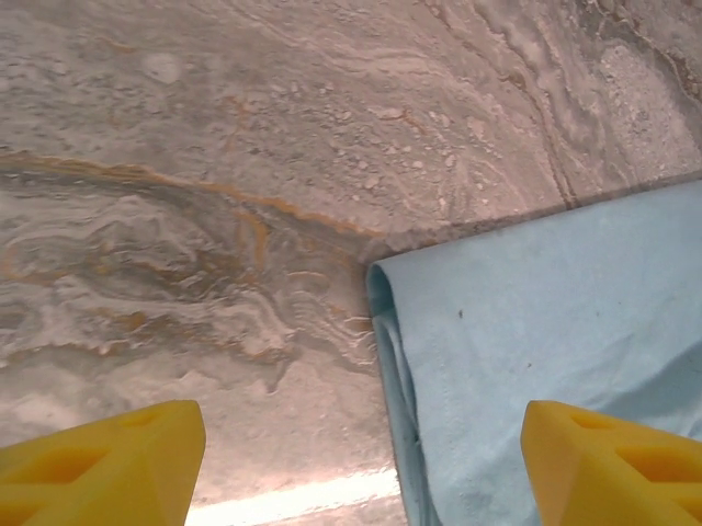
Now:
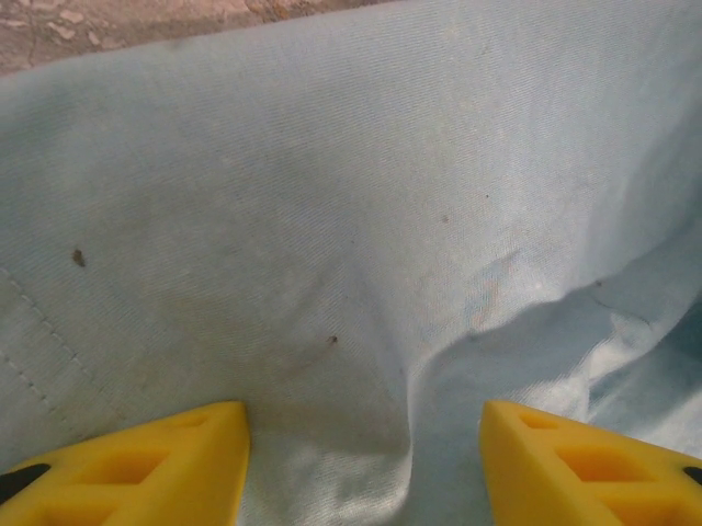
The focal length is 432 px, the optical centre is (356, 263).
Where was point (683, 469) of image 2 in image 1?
on the gripper
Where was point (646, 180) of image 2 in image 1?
out of view
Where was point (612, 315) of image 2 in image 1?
out of view
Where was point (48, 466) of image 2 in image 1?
on the gripper
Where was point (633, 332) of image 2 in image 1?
out of view
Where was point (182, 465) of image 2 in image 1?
on the gripper
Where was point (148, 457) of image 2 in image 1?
on the gripper
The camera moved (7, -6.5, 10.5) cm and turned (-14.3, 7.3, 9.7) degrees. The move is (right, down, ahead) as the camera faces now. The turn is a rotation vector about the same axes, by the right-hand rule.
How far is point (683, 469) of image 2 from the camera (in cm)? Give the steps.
Same point in image 1: it moves with the camera, so can't triangulate
Estimated depth: about 6.2 cm
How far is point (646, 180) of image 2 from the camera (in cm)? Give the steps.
Same point in image 1: out of view, so can't triangulate
Estimated depth: about 14.3 cm
